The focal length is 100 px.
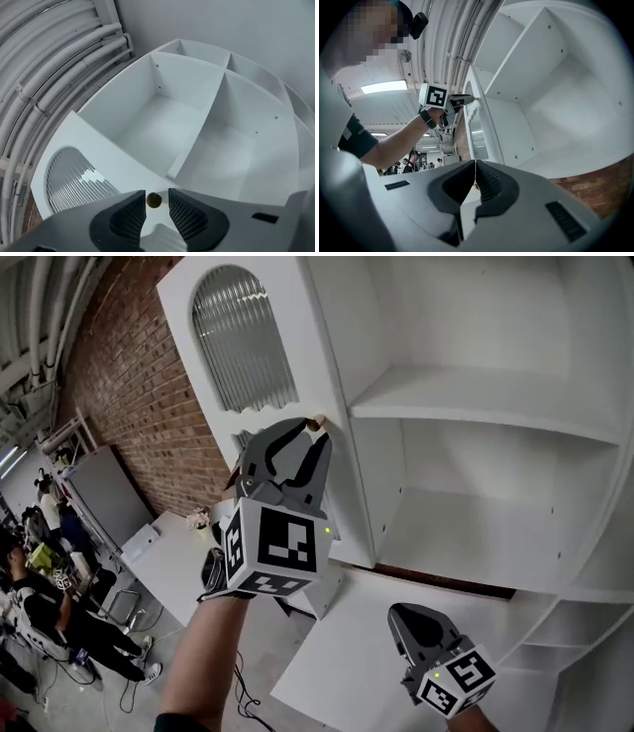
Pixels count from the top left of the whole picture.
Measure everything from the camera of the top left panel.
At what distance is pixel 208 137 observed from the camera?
1.384ft

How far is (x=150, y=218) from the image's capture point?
4.13 inches

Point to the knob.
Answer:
[154,199]

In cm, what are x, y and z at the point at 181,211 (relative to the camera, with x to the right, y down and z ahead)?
(2.4, 8.2, 7.1)

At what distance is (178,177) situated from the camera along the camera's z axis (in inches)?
13.69

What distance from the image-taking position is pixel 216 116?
46.9 centimetres

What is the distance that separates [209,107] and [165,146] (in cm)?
26.2

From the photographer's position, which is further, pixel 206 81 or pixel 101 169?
pixel 206 81

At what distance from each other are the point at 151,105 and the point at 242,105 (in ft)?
1.453

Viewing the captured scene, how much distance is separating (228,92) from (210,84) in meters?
0.076

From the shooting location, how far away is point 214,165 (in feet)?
1.166

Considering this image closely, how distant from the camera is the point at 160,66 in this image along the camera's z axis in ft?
1.437

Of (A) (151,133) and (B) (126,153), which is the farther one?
(A) (151,133)

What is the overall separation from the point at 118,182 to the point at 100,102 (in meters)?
0.280

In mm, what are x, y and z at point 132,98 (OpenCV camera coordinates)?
(-115, -126, 440)

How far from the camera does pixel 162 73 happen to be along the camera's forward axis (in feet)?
1.526

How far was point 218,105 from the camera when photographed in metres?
0.413

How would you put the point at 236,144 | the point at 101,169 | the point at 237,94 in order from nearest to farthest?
the point at 101,169 < the point at 237,94 < the point at 236,144
